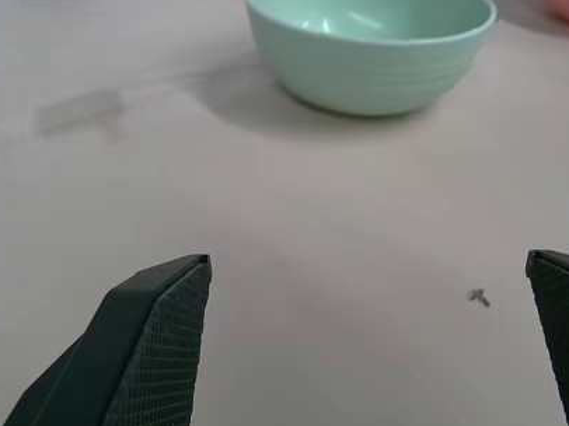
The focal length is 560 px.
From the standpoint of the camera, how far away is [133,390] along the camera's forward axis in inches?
2.58

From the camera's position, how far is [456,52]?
270mm

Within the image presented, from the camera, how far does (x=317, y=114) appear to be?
0.324 meters

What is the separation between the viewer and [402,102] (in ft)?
0.968

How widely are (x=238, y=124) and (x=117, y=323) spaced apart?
253 millimetres

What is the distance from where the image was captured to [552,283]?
9.2cm

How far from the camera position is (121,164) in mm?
285

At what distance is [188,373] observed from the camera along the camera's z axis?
88 millimetres

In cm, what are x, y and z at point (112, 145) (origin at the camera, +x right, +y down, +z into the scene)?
(-9.0, -3.6, 30.0)

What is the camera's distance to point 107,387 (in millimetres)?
62

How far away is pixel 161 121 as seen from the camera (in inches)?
12.60

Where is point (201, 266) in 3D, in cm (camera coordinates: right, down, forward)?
(-1.5, 1.0, 10.0)

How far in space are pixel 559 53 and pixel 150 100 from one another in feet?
0.980

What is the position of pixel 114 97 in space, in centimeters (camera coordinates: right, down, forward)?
(-10.2, -7.0, 34.3)

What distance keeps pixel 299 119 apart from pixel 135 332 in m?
0.261
